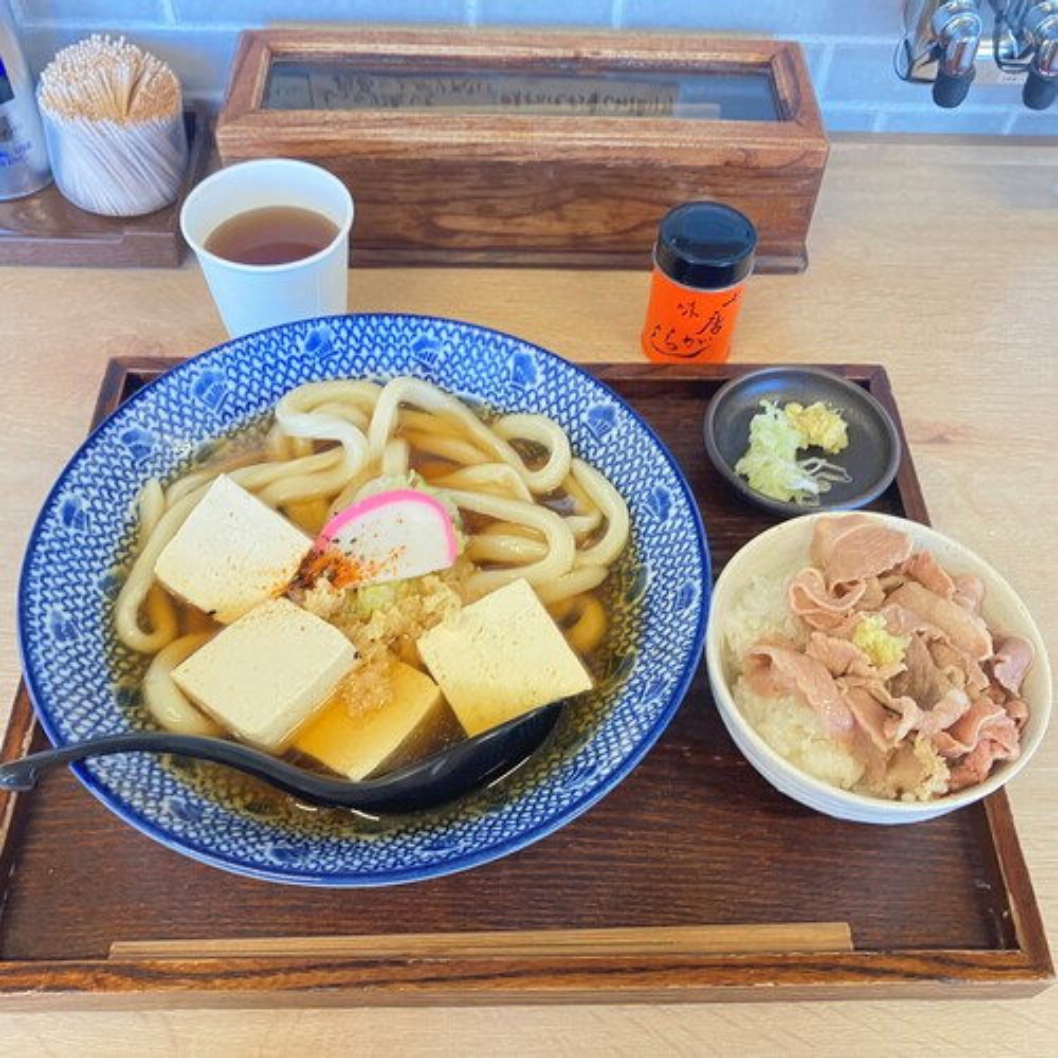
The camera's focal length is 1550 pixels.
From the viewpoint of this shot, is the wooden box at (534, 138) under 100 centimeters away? Yes.
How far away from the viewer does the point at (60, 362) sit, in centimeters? Maybe 65.2 centimeters.
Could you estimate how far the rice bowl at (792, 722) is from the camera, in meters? About 0.507 meters.
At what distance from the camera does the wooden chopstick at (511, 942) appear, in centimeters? Depth: 49.0 centimeters.
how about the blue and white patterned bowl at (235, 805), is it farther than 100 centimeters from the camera No.
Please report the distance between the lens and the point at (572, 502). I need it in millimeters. It's 576 millimeters away.
